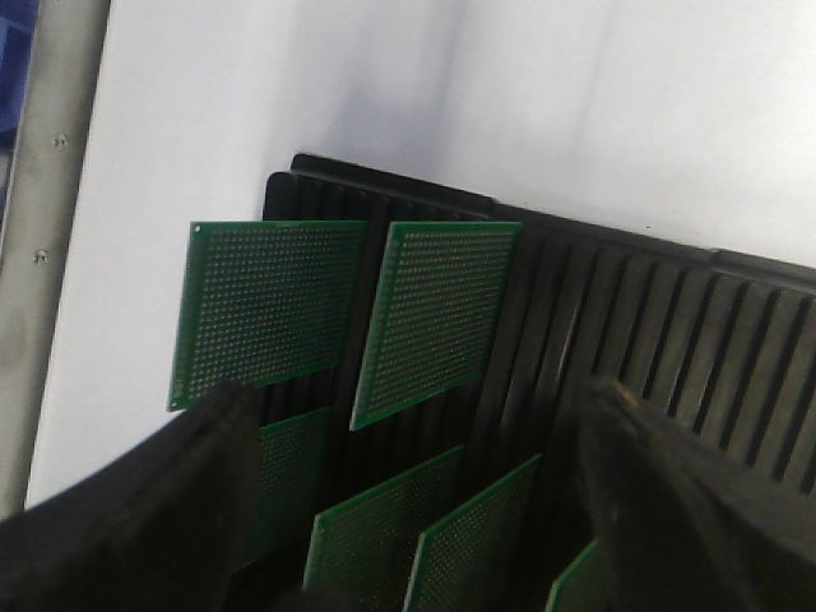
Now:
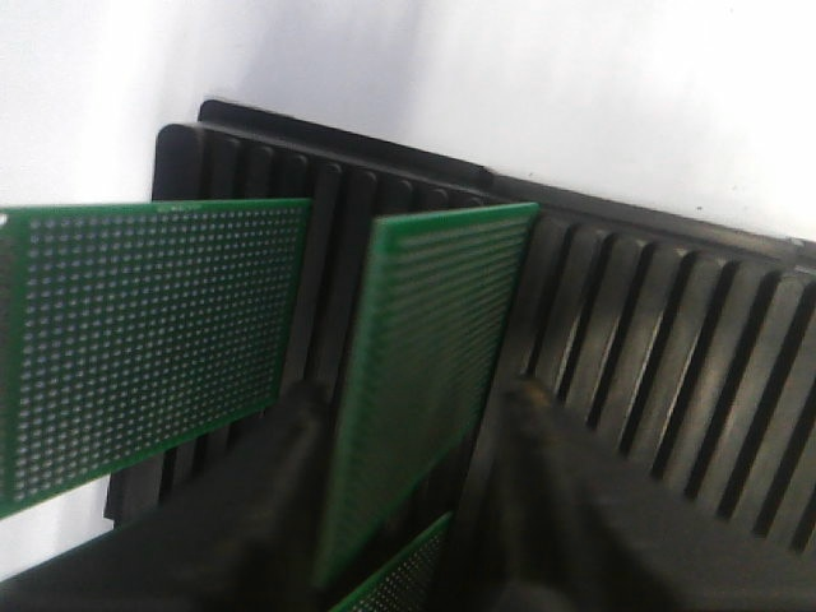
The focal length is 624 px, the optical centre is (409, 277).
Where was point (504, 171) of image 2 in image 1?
[504, 201]
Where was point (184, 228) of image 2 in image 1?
[289, 237]
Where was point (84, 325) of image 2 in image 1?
[232, 293]
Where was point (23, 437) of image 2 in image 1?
[196, 358]
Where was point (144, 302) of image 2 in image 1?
[265, 282]
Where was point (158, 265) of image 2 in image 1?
[274, 259]
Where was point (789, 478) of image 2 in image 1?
[702, 416]
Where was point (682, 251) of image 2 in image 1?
[621, 256]
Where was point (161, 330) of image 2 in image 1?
[273, 301]
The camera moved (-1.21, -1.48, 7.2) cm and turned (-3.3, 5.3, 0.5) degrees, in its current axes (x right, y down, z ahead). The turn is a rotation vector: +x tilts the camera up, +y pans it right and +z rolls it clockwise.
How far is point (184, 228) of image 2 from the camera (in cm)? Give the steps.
In image 1: (289, 237)
Lens distortion: small
With the camera's turn undone = (289, 237) rotated by (3.3, -5.3, -0.5) degrees = (227, 201)
Parallax in x = 227 − 184 = 43 px
Pixels from centre = 227 − 409 = -182 px
Depth = (focal length × move right − pixels from centre × move ahead) / parallax = (624 × (-1.21) − (-182) × 7.2) / 43 = (-755.04 − (-1310.4)) / 43 = 555.36 / 43 = 12.9 cm
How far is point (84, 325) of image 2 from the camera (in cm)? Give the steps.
In image 1: (232, 293)
Lens distortion: small
With the camera's turn undone = (232, 293) rotated by (3.3, -5.3, -0.5) degrees = (168, 259)
Parallax in x = 168 − 84 = 84 px
Pixels from centre = 168 − 409 = -241 px
Depth = (focal length × move right − pixels from centre × move ahead) / parallax = (624 × (-1.21) − (-241) × 7.2) / 84 = (-755.04 − (-1735.2)) / 84 = 980.16 / 84 = 11.7 cm
